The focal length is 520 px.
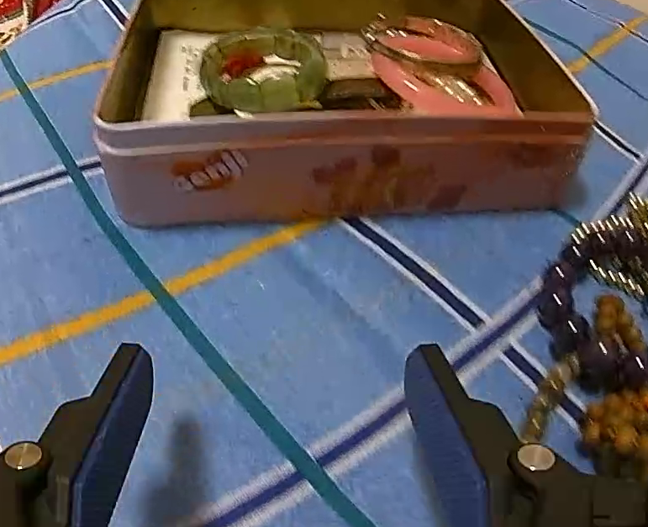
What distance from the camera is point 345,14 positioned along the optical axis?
0.284 meters

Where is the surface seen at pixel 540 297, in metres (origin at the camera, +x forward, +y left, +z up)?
(0.182, -0.081, -0.014)

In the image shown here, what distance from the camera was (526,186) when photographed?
0.201m

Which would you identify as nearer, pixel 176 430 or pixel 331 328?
pixel 176 430

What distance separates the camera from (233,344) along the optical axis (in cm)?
16.2

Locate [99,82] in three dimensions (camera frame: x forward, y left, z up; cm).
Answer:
(24.3, 11.8, 9.5)

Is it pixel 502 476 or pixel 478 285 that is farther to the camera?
pixel 478 285

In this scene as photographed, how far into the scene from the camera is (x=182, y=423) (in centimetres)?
14.1

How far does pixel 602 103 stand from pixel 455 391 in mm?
253

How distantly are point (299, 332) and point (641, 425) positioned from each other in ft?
0.378

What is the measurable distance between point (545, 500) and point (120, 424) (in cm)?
7.8

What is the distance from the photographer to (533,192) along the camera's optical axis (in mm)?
205

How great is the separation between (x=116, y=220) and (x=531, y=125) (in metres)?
0.164

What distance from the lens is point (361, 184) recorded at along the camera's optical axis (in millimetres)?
190

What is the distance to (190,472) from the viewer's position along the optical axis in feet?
0.431

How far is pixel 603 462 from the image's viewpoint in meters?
0.137

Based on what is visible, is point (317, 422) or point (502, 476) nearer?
point (502, 476)

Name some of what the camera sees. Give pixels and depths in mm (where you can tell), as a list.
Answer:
- pink bangle (439,50)
- pink tin box (339,167): 182 mm
- green bangle (263,62)
- purple bead bracelet (620,314)
